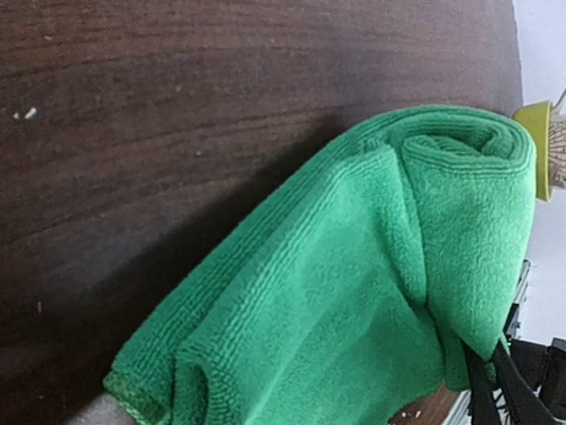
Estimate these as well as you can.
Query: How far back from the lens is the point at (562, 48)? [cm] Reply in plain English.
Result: About 47.5cm.
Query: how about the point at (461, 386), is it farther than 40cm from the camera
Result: Nope.
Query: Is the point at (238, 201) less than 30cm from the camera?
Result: Yep.
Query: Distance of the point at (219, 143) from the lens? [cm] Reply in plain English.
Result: 12.4cm, roughly.
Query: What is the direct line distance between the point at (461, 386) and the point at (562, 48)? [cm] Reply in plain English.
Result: About 53.3cm.
